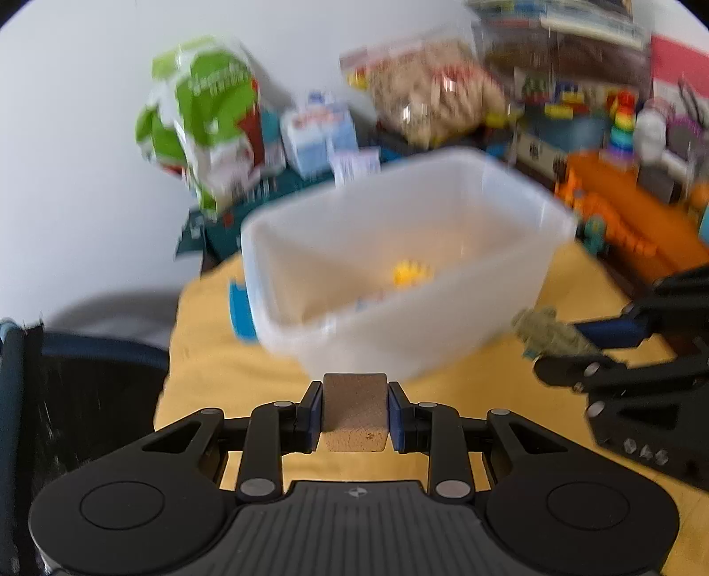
Is the point at (416,36) at less than 19 cm from the camera?
A) No B) Yes
A
how about the point at (236,436), is it farther than 20 cm from the camera
A) No B) Yes
A
Is the point at (139,495) set back farther from the camera than the point at (295,375)?
A) No B) Yes
A
Quick one: the point at (450,534) or the point at (77,387), which is farther out from the camera?
A) the point at (77,387) B) the point at (450,534)
A
